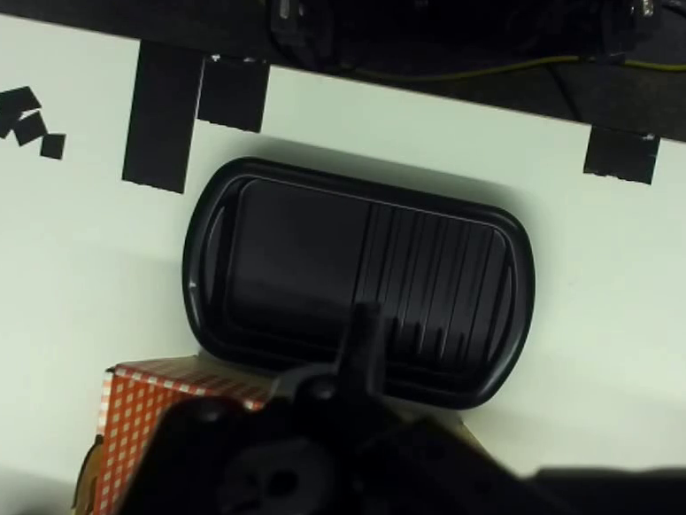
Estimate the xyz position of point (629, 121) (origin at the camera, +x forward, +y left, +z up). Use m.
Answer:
(1.250, -0.580, 0.275)

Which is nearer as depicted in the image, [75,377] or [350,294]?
[350,294]

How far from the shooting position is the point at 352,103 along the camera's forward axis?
48.5cm

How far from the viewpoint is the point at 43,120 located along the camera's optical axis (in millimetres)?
535

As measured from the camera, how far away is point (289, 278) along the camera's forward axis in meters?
0.517

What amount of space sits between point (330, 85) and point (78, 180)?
0.213 metres

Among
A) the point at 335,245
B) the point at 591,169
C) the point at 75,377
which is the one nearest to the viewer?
the point at 591,169

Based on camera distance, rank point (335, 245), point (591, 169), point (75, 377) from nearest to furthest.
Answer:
point (591, 169)
point (335, 245)
point (75, 377)

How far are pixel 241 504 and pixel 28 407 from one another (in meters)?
0.529

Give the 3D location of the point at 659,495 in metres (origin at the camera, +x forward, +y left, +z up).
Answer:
(0.088, -0.045, -0.034)

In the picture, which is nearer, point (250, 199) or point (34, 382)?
point (250, 199)

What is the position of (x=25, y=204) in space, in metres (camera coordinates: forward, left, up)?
(0.550, 0.247, 0.042)

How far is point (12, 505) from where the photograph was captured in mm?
601

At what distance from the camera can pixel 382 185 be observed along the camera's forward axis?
472 millimetres

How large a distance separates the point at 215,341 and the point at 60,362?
0.487 feet

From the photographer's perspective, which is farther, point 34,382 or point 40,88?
point 34,382

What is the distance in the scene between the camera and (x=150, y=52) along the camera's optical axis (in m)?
0.510

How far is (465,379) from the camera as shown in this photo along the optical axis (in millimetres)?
491

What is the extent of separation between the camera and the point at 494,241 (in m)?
0.476

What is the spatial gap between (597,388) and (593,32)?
27.2 cm

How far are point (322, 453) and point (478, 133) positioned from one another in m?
0.395

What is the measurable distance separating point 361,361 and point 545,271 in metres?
0.379

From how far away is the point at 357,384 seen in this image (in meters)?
0.122
